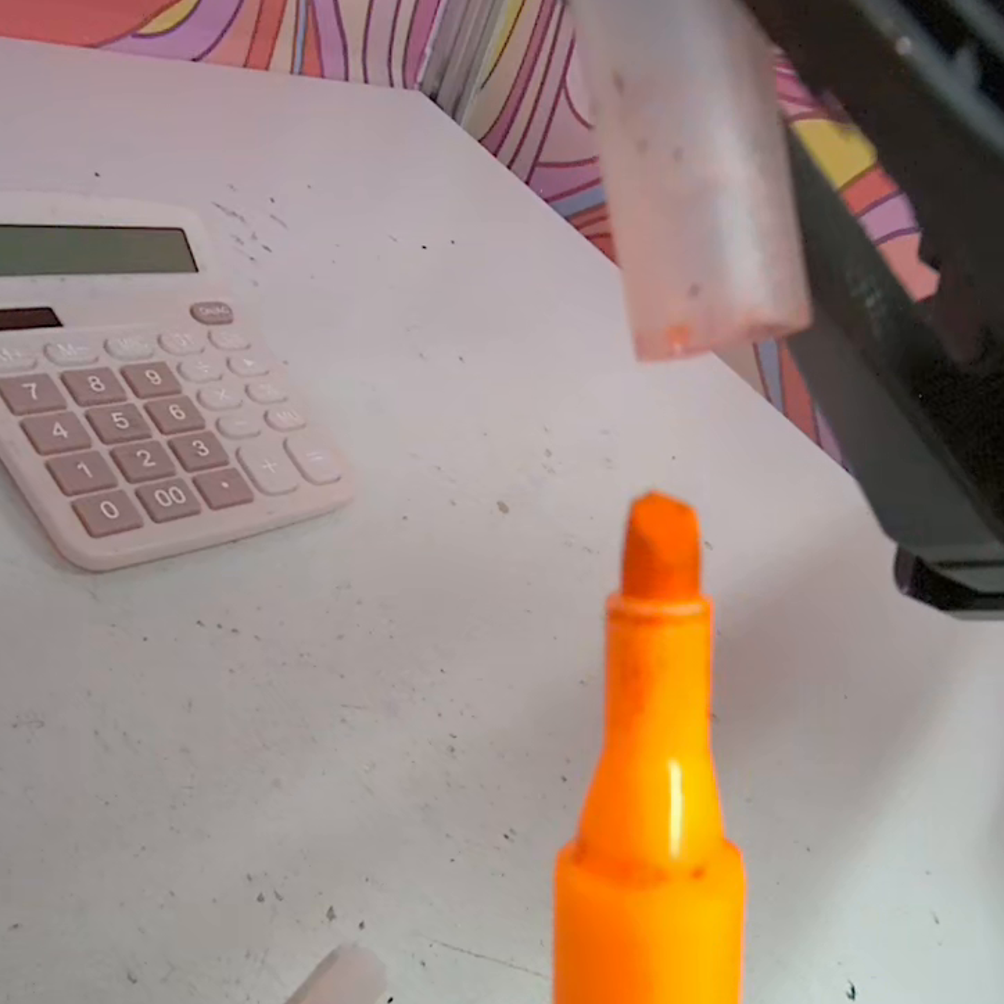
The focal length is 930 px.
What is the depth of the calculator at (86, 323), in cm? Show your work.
Actual span ≈ 15.0 cm
Endpoints: (11, 193), (215, 544)
Span in the image = √((215 − 11)² + (544 − 193)²) = 406 px
Distance from the camera = focal length × actual span / span in the image = 930 × 15.0 / 406 = 34.4 cm
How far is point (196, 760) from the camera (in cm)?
28.6
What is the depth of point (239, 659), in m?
0.317
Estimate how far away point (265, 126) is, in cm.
58.7
